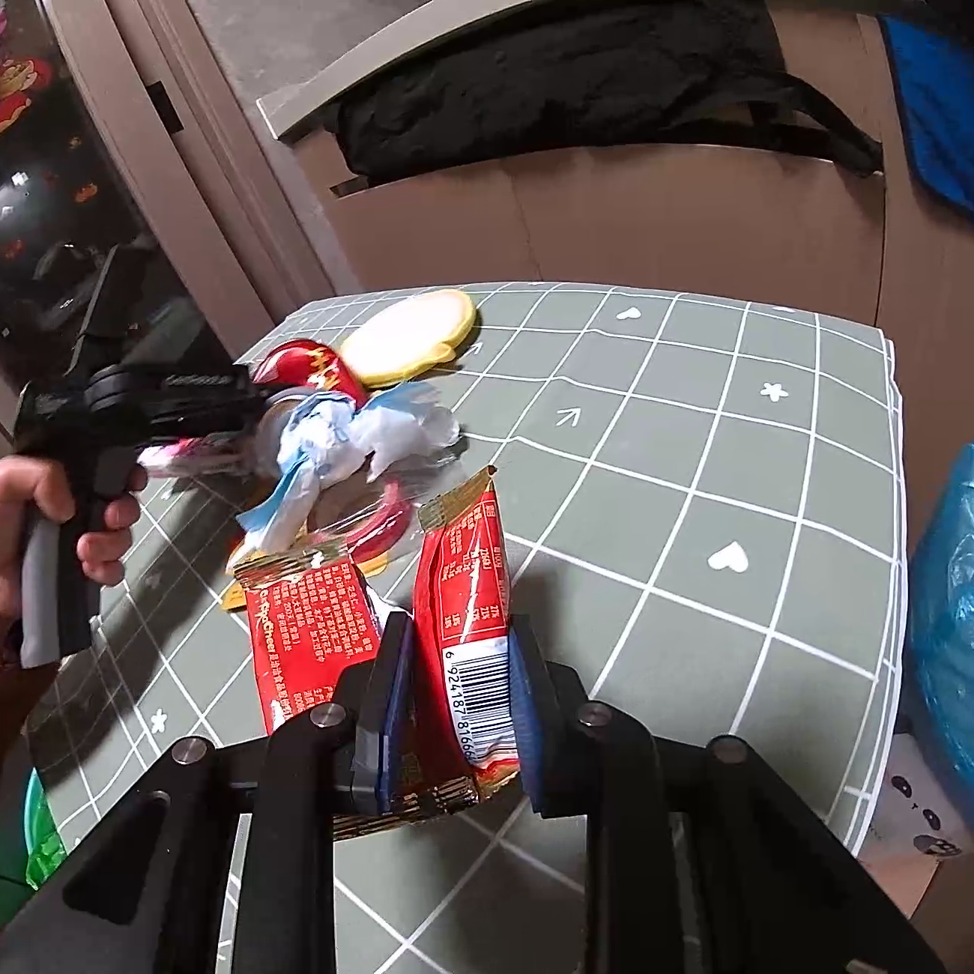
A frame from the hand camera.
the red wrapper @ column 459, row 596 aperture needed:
0.02 metres.
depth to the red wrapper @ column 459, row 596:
0.11 metres.
